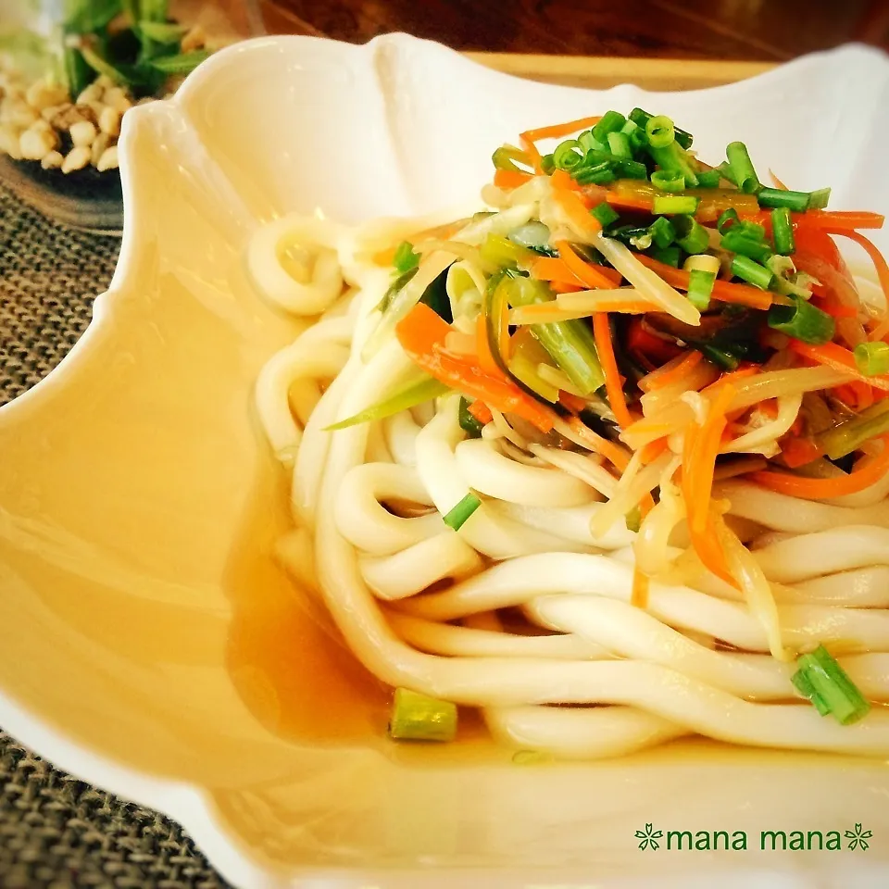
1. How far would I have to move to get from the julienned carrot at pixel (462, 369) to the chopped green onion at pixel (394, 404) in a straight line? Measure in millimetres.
19 millimetres
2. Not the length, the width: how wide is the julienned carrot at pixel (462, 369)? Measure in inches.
0.2 inches
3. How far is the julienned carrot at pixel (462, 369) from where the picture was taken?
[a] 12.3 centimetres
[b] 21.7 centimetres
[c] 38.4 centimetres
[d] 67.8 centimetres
[b] 21.7 centimetres
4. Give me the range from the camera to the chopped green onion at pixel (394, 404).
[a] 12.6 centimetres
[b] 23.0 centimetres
[b] 23.0 centimetres
